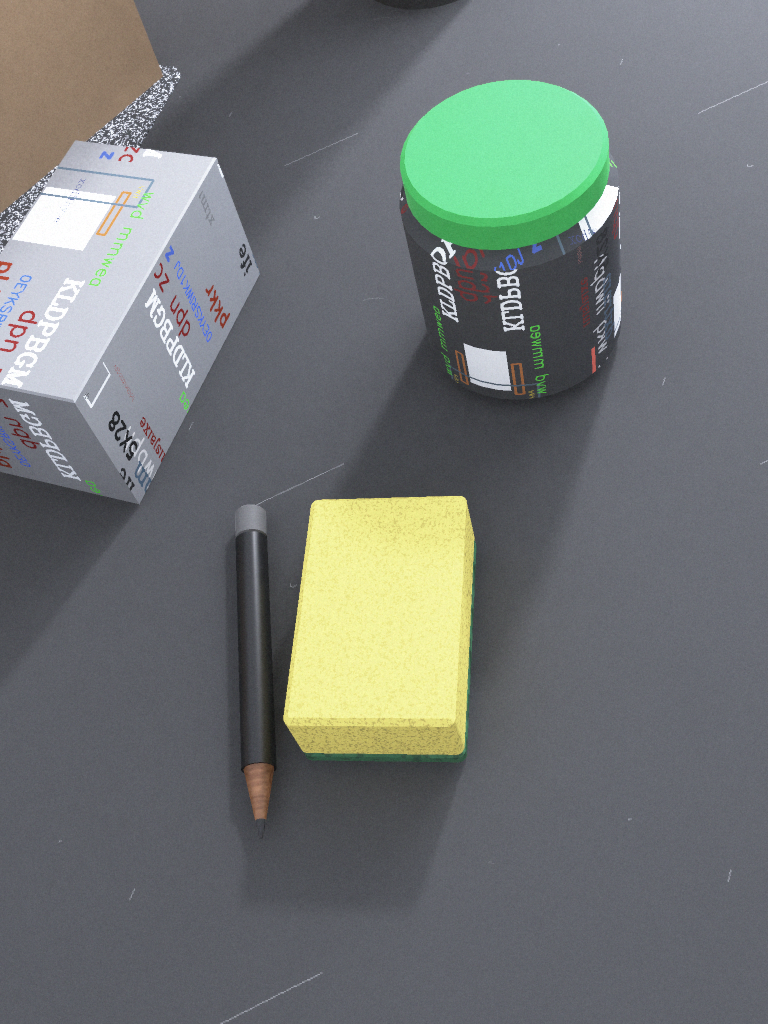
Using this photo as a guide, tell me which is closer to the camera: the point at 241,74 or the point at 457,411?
the point at 457,411

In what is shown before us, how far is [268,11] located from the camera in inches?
25.94

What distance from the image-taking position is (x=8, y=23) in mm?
560

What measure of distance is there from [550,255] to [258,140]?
0.782 ft

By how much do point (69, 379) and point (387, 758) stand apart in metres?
0.18

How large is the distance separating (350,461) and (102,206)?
14.3cm

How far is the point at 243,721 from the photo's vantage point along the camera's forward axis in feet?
1.40

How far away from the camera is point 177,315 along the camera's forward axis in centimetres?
49.4

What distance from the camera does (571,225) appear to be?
41.8 cm

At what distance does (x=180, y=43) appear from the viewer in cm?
65.8

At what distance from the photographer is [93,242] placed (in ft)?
1.58

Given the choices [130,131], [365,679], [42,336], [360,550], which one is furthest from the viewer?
[130,131]

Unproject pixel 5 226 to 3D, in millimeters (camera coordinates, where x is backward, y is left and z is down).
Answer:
(-602, 186, -141)

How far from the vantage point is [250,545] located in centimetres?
46.2

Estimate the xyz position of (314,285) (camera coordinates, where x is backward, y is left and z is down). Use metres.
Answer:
(-0.545, 0.031, -0.101)

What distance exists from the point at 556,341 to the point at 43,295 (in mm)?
197

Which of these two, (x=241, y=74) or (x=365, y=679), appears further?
(x=241, y=74)
